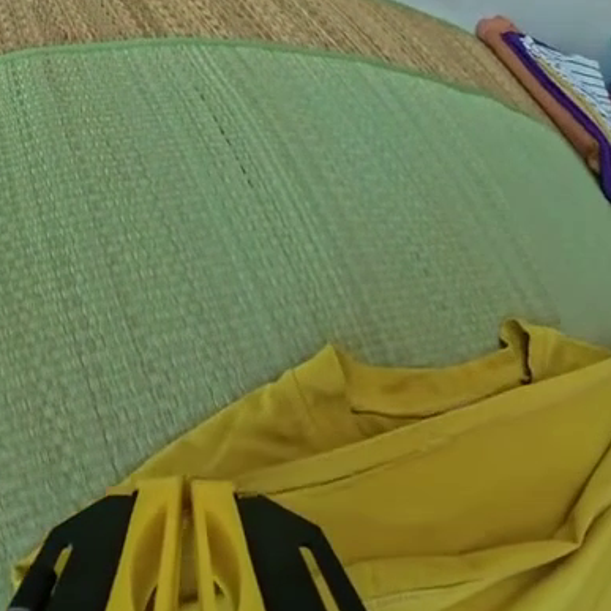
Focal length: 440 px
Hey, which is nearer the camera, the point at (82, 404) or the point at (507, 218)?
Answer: point at (82, 404)
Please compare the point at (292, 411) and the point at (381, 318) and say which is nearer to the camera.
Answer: point at (292, 411)
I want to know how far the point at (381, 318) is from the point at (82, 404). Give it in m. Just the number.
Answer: 0.228
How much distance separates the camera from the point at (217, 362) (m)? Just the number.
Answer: 0.275
